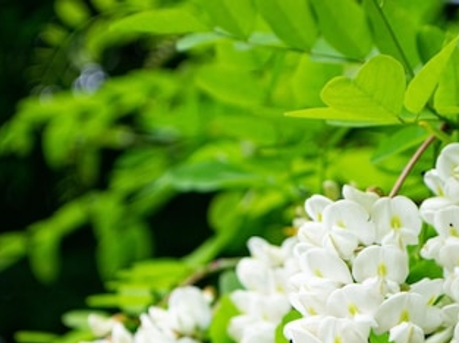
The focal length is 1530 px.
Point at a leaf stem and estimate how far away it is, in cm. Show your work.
Location: (411, 164)
Edge pixels: (390, 197), (433, 134)
Size in the image = sqrt((433 - 390)^2 + (197 - 134)^2) = 76 px
Real size ≈ 2.9 cm
Depth = focal length * real size / size in the image = 1530 * 2.9 / 76 = 58.4 cm
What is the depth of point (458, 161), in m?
0.571
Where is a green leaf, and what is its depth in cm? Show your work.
Location: (364, 94)
Edge pixels: (288, 115), (404, 81)
Size in the image = sqrt((404 - 288)^2 + (115 - 81)^2) = 121 px
Real size ≈ 4.4 cm
Depth = focal length * real size / size in the image = 1530 * 4.4 / 121 = 55.6 cm
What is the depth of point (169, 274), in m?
0.761
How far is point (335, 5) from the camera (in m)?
0.624
